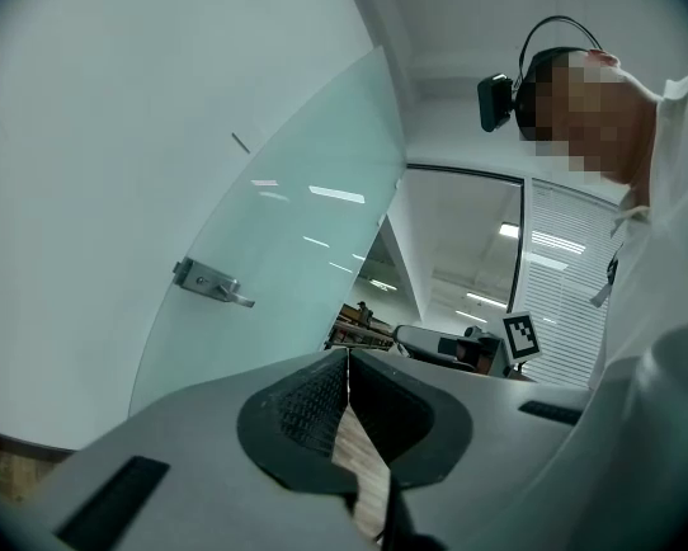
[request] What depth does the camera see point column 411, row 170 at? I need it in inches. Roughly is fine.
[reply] 56 in
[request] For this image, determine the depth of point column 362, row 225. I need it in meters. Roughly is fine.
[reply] 1.07 m
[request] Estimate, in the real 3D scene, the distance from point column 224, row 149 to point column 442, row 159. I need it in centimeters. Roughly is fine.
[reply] 150 cm
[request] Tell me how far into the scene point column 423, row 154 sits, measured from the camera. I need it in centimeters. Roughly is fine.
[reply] 132 cm
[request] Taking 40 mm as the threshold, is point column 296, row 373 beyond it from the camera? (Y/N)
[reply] Y
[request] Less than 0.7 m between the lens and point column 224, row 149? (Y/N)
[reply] Y
